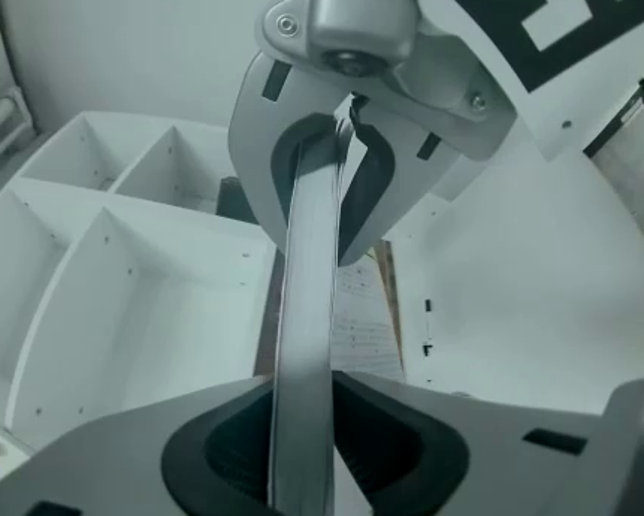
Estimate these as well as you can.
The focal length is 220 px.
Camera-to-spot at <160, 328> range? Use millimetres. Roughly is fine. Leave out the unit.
430
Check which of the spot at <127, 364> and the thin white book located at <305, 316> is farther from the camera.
spot at <127, 364>
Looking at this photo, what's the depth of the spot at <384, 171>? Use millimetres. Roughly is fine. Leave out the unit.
100
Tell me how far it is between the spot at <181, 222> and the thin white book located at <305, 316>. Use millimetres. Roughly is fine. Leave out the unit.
341
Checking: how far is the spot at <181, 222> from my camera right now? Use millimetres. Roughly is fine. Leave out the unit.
335
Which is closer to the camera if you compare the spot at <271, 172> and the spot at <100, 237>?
spot at <271, 172>
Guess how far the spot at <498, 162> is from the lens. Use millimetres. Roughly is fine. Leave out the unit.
502
